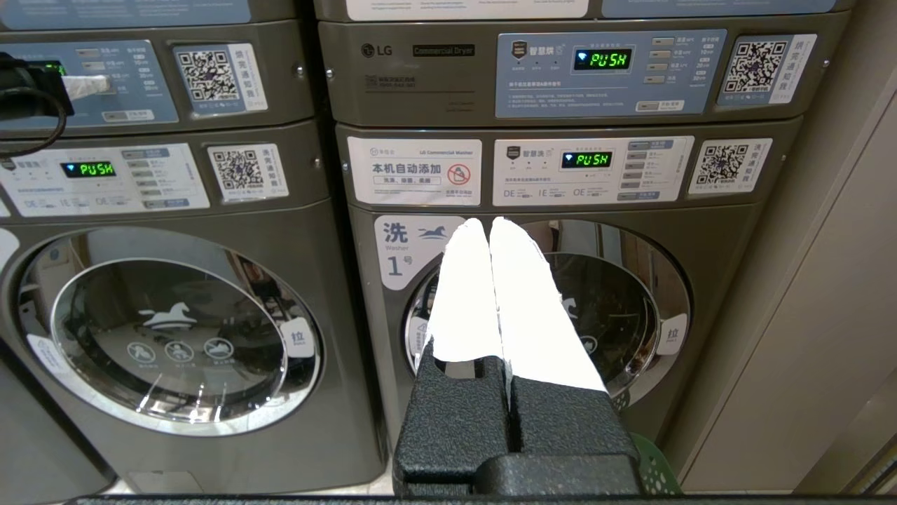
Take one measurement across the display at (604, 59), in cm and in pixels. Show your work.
Physical span: about 6.9 cm
Opposite edges: (574, 59), (631, 59)
Span in pixels = 631 - 574 = 57 px
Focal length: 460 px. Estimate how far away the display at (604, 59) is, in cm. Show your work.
Depth = focal length * physical span / span in pixels = 460 * 6.9 / 57 = 55.7 cm
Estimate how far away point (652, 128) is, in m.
0.60
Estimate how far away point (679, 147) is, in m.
0.61
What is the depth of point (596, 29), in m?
0.52
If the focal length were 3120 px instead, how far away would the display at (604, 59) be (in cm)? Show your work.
Depth = focal length * physical span / span in pixels = 3120 * 6.9 / 57 = 377.7 cm
